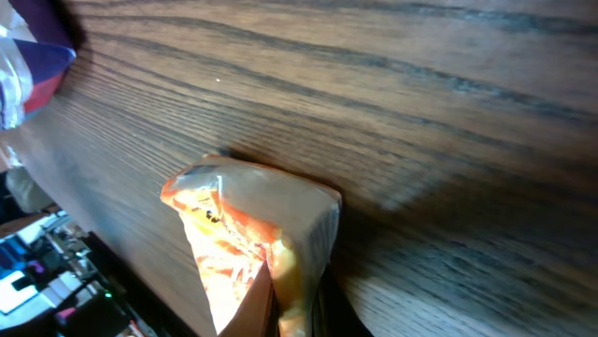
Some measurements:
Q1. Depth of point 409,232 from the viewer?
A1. 7.1 cm

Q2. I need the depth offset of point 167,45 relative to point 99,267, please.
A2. -33.9 cm

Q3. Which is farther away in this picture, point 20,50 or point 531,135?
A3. Point 20,50

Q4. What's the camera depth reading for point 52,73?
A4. 13.3 cm

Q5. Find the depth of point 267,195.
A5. 8.0 cm

